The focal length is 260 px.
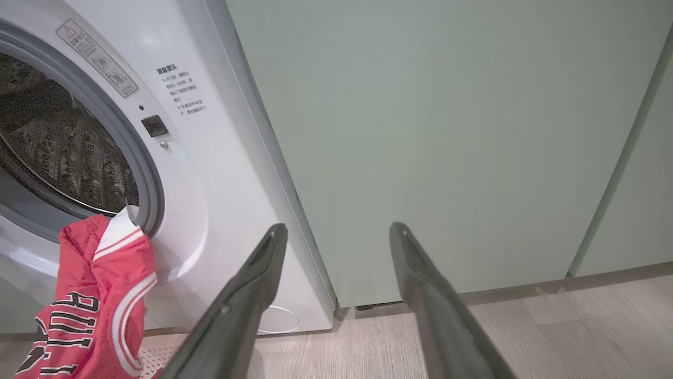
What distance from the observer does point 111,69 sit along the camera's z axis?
260mm

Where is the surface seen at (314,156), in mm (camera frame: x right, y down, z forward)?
(-29, -67, 315)

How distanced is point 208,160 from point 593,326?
0.72 metres

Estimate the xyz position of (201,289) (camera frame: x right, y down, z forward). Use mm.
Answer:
(-250, 143, 464)

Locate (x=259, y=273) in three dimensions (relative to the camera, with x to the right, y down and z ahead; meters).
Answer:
(-0.025, 0.020, 0.081)

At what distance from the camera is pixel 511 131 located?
0.30 metres

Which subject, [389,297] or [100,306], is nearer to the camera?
[100,306]

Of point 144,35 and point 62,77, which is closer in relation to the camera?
point 144,35

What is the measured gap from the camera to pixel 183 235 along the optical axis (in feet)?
1.33

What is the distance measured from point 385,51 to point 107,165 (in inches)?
17.86

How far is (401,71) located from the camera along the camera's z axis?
25.8 cm

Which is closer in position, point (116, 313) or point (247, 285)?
point (247, 285)

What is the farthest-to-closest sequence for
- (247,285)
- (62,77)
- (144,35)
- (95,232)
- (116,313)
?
(95,232)
(116,313)
(62,77)
(144,35)
(247,285)

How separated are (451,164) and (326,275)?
290 millimetres

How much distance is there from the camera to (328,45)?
0.801ft

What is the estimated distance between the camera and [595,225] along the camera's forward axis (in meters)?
0.39

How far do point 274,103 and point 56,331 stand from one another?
0.41 metres

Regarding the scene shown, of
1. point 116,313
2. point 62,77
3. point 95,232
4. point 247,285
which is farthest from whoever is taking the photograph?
point 95,232

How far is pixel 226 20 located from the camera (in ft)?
0.79

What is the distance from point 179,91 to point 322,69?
0.485 feet

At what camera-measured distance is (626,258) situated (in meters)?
0.43

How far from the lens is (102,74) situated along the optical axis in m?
0.26

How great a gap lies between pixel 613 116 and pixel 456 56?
0.21m
